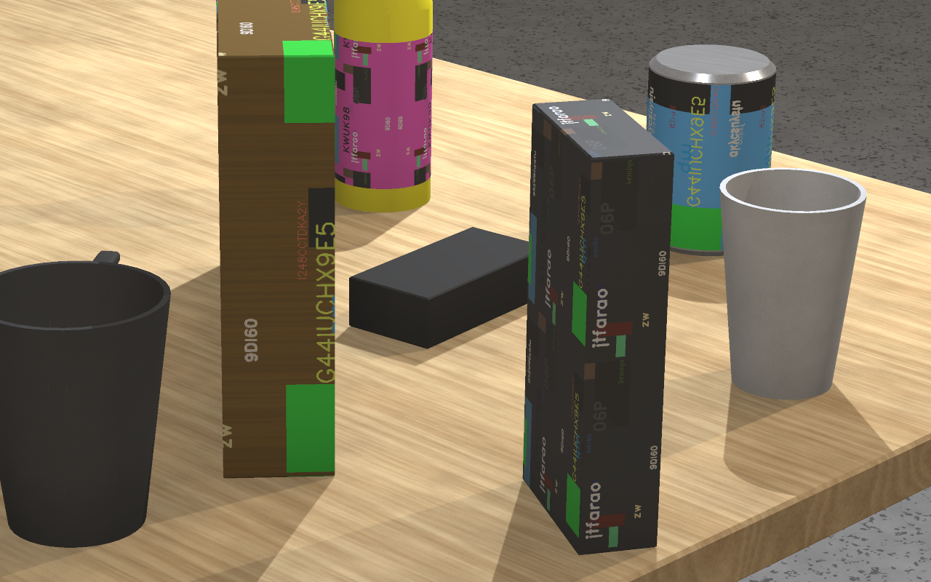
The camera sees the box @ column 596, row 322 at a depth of 1.19 m.
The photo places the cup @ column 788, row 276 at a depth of 1.37 m.
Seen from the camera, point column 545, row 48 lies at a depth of 4.69 m.
